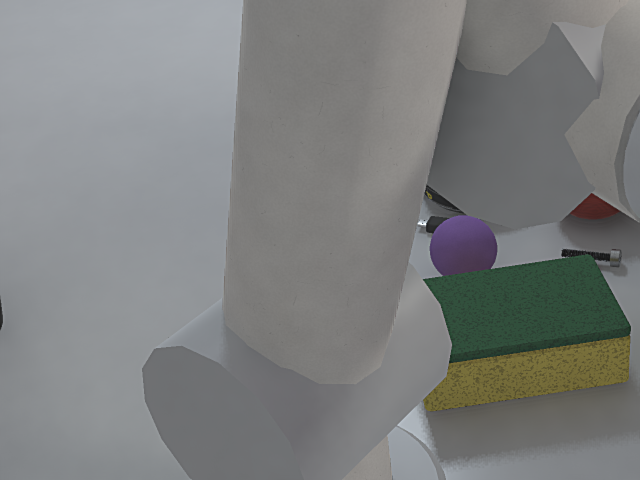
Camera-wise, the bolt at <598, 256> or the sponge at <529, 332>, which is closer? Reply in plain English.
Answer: The sponge is nearer.
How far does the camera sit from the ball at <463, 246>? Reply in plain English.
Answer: The ball at <463, 246> sits about 26.4 inches away.
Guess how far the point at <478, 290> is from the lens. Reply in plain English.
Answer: The camera is 24.6 inches from the point at <478, 290>.
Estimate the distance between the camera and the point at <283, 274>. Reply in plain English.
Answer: About 15.2 inches.
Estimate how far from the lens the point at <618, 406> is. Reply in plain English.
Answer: That's 23.1 inches.
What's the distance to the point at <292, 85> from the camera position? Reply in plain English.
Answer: Close to 13.1 inches.
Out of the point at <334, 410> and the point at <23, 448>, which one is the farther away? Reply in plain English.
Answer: Looks like the point at <23, 448>.
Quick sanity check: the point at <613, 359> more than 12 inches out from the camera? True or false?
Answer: True.
